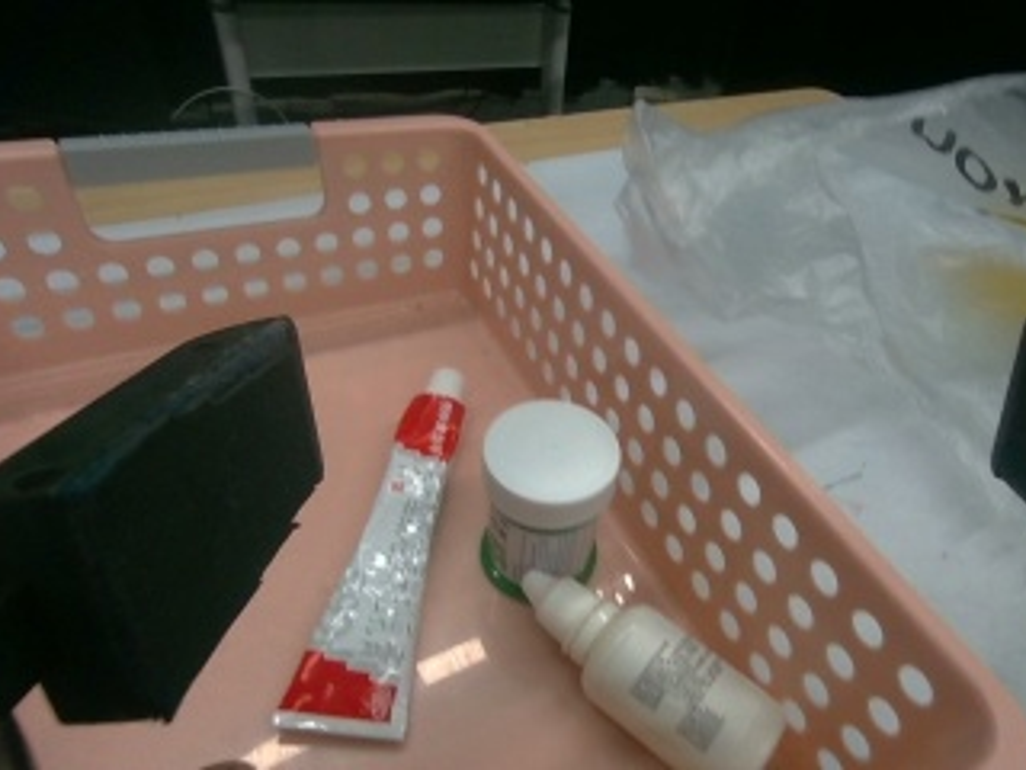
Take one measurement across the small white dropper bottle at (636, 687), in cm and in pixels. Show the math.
True size ~ 3.0 cm
Opposite edges: (612, 720), (680, 630)
Size in pixels = sqrt((680 - 612)**2 + (720 - 630)**2) = 113 px
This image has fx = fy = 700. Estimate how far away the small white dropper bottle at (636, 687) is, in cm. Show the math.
Depth = focal length * true size / size in pixels = 700 * 3.0 / 113 = 18.6 cm
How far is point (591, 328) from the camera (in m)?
0.24
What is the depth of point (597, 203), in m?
0.42
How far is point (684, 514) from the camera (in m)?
0.21
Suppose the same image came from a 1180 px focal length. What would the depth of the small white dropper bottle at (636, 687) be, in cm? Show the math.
Depth = focal length * true size / size in pixels = 1180 * 3.0 / 113 = 31.3 cm
